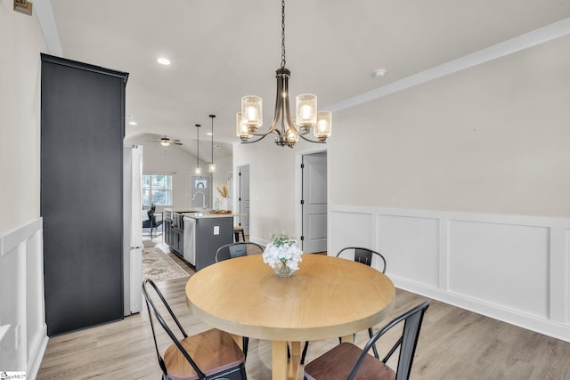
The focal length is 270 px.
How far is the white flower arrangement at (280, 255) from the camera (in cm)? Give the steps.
Endpoints: (282, 234), (282, 276)
True size: about 24.5 cm
Size in the image = 276 - 234 = 42 px
Depth = focal length * true size / size in the image = 270 * 24.5 / 42 = 157.5 cm
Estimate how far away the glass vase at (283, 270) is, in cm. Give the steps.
Endpoints: (276, 264), (289, 276)
True size: about 10.7 cm
Size in the image = sqrt((289 - 276)^2 + (276 - 264)^2) = 18 px
Depth = focal length * true size / size in the image = 270 * 10.7 / 18 = 160.5 cm
